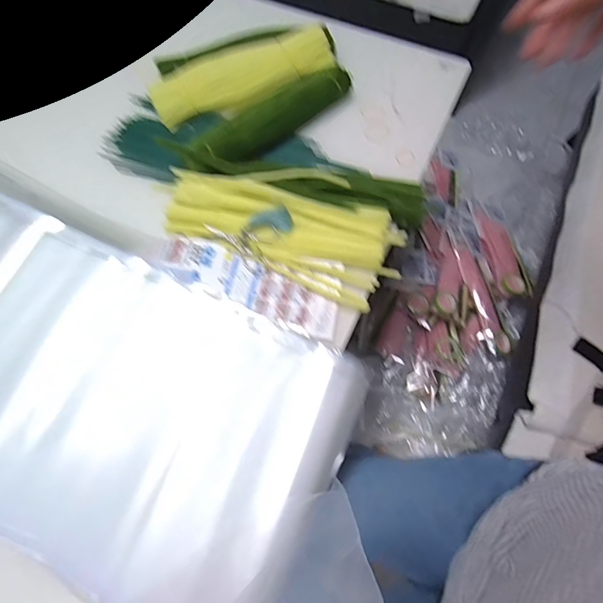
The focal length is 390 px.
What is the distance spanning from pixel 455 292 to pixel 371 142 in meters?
0.563

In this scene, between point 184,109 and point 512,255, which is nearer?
point 184,109

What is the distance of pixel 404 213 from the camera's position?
57.2 centimetres

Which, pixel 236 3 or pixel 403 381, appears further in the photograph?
pixel 403 381

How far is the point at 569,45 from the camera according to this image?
1.163 feet

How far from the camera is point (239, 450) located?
0.446 meters

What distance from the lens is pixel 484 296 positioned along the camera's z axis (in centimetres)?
103.8

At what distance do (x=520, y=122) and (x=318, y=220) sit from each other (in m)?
1.153

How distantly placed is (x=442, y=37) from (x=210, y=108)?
2.956 ft

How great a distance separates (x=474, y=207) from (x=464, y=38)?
483mm

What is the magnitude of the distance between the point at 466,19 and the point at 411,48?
0.586 metres

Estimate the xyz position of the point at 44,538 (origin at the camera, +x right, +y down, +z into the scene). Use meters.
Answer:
(-0.253, 0.233, 0.389)

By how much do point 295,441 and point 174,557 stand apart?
166mm

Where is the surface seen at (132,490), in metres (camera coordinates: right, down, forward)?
(-0.184, 0.205, 0.428)

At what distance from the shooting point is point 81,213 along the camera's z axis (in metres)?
0.580

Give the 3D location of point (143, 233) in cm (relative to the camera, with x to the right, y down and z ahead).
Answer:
(-22.6, -9.6, 56.1)

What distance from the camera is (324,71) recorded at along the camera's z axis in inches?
25.58

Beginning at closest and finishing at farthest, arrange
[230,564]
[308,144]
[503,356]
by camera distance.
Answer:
[230,564] < [308,144] < [503,356]

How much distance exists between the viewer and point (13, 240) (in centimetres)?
53.8

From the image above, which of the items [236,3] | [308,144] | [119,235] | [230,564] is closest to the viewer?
[230,564]

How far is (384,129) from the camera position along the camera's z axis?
25.46 inches

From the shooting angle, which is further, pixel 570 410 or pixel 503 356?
pixel 503 356

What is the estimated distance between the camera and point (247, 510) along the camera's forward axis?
42.3 centimetres
